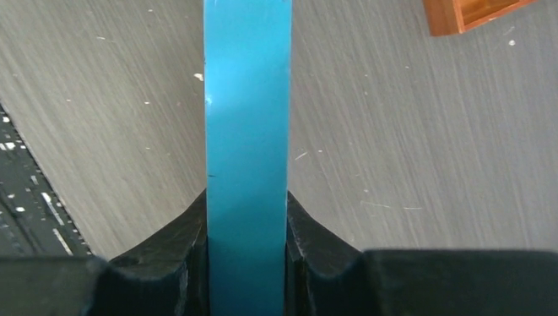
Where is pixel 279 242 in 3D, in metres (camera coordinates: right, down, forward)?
(0.000, 0.024, 0.104)

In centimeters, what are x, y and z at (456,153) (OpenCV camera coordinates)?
(24.5, -0.7, 51.9)

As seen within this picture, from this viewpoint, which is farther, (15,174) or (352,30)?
(352,30)

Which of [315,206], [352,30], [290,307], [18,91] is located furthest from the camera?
[315,206]

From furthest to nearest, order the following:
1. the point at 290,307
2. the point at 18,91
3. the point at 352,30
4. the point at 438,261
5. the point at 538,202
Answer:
the point at 538,202 → the point at 352,30 → the point at 18,91 → the point at 290,307 → the point at 438,261

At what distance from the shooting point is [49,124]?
35.9 centimetres

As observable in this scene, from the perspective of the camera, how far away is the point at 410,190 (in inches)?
20.11

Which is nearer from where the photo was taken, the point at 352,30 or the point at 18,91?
the point at 18,91

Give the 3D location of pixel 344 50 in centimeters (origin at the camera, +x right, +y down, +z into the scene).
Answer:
(7.8, -12.8, 43.7)

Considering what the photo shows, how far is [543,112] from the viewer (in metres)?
0.550

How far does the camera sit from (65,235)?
0.388m

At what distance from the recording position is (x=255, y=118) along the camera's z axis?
98mm

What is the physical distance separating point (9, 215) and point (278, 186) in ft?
1.285

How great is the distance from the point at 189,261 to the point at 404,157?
1.503 feet

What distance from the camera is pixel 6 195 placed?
0.362 meters

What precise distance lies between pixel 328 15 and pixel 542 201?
17.81 inches

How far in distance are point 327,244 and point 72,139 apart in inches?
14.37

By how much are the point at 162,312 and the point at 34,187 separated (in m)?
0.395

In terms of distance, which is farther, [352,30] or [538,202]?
[538,202]

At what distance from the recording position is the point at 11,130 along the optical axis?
34.9 centimetres

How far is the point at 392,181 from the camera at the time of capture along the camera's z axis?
1.637 feet

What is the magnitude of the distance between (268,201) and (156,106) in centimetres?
32.1

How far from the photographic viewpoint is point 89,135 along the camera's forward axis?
0.373 m
